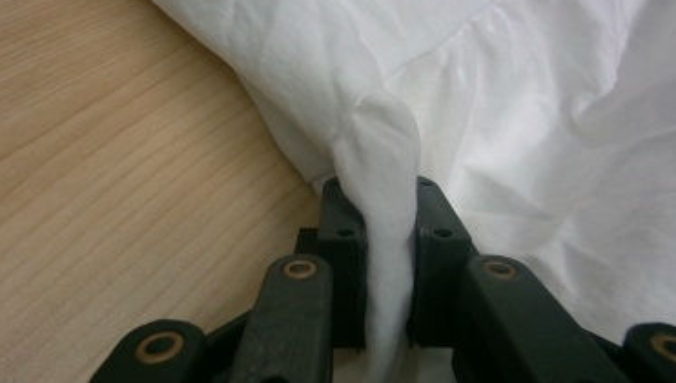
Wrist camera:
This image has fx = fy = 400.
Q: Estimate the distance between the camera and pixel column 161, row 270.
A: 0.107 m.
Q: Locate the white cloth with one point. It may not be in the frame, in which case answer 'None'.
A: column 383, row 150
